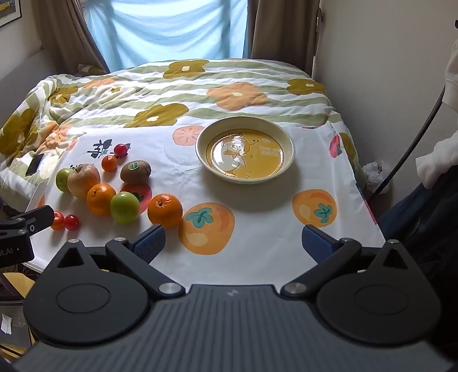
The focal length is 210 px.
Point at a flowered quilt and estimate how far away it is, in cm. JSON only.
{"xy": [199, 92], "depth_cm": 97.7}
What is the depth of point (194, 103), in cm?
90.4
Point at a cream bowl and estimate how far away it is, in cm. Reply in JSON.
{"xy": [232, 123], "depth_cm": 48.2}
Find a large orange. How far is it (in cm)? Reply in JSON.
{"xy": [99, 197], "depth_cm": 31.4}
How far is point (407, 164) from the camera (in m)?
0.620
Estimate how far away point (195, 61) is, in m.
1.210
